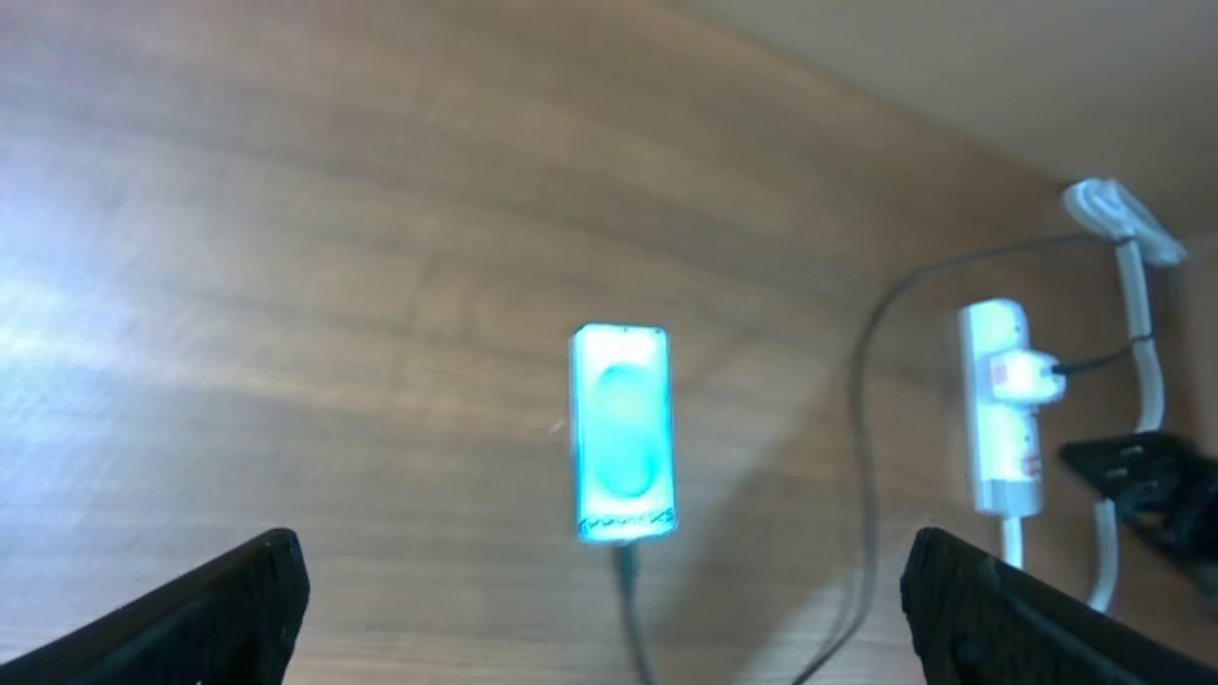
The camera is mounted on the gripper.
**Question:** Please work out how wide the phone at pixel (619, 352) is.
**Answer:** 7.2 centimetres.

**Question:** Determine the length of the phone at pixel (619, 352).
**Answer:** 14.6 centimetres.

